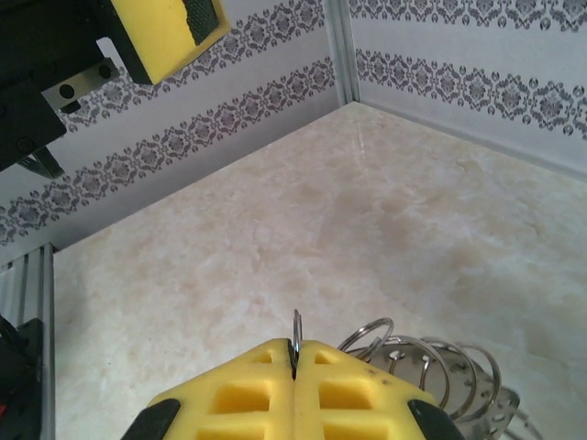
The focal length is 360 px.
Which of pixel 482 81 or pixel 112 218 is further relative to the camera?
pixel 112 218

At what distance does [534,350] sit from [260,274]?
0.320 m

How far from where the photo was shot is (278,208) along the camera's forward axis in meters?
0.600

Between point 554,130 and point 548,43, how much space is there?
120mm

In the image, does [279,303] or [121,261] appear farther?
[121,261]

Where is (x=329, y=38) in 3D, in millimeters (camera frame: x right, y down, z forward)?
(80, -411, 793)

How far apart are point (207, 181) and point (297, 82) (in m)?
0.308

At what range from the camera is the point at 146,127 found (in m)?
0.691

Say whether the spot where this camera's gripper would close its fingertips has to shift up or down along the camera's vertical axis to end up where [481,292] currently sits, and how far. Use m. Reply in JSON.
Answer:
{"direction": "down", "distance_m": 0.040}

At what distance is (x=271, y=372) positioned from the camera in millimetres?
74

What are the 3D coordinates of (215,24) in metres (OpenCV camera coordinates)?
(-0.024, -0.062, 0.112)

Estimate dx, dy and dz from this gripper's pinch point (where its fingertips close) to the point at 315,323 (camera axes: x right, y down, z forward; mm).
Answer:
(24, 79, 323)

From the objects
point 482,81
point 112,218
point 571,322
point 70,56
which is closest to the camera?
point 70,56

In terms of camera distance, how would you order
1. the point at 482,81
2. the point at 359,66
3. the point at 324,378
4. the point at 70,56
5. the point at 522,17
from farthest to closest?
1. the point at 359,66
2. the point at 482,81
3. the point at 522,17
4. the point at 70,56
5. the point at 324,378

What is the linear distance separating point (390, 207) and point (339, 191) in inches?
3.72

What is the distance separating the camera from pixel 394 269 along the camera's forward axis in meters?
0.445

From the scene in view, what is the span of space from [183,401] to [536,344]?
0.380m

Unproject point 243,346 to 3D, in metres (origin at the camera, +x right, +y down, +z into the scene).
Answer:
(-0.058, 0.141, 0.416)

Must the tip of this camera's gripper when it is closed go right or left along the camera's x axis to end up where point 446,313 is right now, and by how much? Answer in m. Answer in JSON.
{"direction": "right", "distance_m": 0.163}

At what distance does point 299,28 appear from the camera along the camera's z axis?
75.3 cm

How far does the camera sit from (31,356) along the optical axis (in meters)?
0.469

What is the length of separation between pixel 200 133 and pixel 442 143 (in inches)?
18.60

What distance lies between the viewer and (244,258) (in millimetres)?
528

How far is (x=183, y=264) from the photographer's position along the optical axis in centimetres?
55.1

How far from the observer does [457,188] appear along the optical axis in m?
0.529

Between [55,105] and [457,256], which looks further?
[457,256]

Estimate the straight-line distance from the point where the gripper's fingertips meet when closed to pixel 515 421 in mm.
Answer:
303
